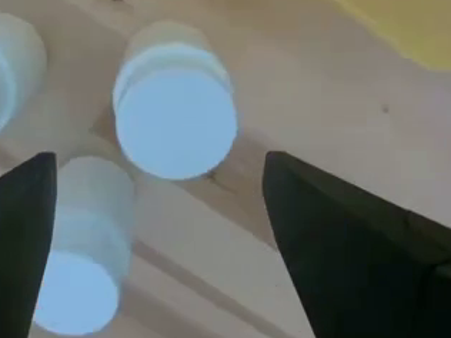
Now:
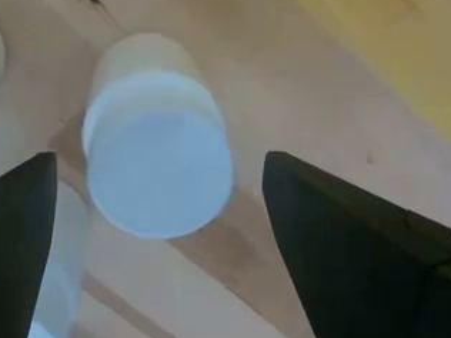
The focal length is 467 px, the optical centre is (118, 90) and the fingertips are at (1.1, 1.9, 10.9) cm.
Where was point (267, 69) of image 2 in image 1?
[273, 38]
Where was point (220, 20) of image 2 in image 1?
[226, 1]
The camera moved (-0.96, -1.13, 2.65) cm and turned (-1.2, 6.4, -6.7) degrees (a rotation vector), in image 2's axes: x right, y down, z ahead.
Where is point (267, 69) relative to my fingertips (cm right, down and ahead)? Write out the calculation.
In image 1: (273, 38)
Lens distortion: small
With the camera's turn undone = (273, 38) rotated by (1.2, -6.4, 6.7) degrees = (223, 45)
Shift in x = 223 - 267 = -44 px
Pixels from centre = 223 - 118 = 105 px
Depth = (focal length * move right - pixels from centre * move ahead) / shift = (467 * (-0.96) - 105 * 2.65) / (-44) = (-448.32 - 278.25) / (-44) = -726.57 / (-44) = 16.5 cm
Right of the camera = (x - centre x) * depth / focal length = (267 - 118) * 16.5 / 467 = 5.3 cm
Down from the camera = (y - centre y) * depth / focal length = (69 - 90) * 16.5 / 467 = -0.7 cm
From the fingertips = (right, down, depth) - fingertips = (5.3, -0.7, 16.5) - (1.1, 1.9, 10.9) = (4.2, -2.6, 5.6) cm
Is that point where the fingertips would close? no
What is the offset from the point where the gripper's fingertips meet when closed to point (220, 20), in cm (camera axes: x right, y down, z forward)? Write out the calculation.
In image 1: (226, 1)
Lens distortion: small
With the camera's turn undone = (226, 1) rotated by (1.2, -6.4, 6.7) degrees = (183, 3)
Shift in x = 183 - 220 = -37 px
Pixels from centre = 183 - 118 = 65 px
Depth = (focal length * move right - pixels from centre * move ahead) / shift = (467 * (-0.96) - 65 * 2.65) / (-37) = (-448.32 - 172.25) / (-37) = -620.57 / (-37) = 16.8 cm
Right of the camera = (x - centre x) * depth / focal length = (220 - 118) * 16.8 / 467 = 3.7 cm
Down from the camera = (y - centre y) * depth / focal length = (20 - 90) * 16.8 / 467 = -2.5 cm
From the fingertips = (right, down, depth) - fingertips = (3.7, -2.5, 16.8) - (1.1, 1.9, 10.9) = (2.6, -4.4, 5.9) cm
Is that point where the fingertips would close? no
